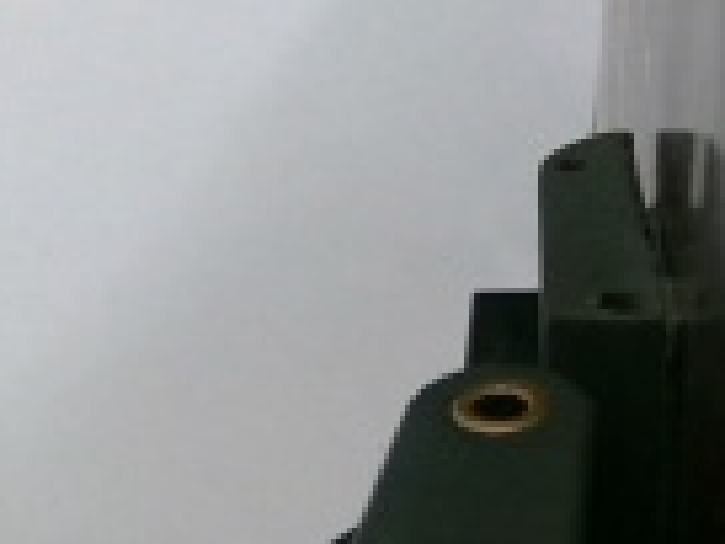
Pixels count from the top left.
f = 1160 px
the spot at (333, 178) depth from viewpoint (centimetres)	38
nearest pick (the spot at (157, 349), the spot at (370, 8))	spot at (157, 349)
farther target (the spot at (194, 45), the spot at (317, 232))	spot at (194, 45)
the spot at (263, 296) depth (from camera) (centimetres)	35
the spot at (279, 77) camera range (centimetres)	41
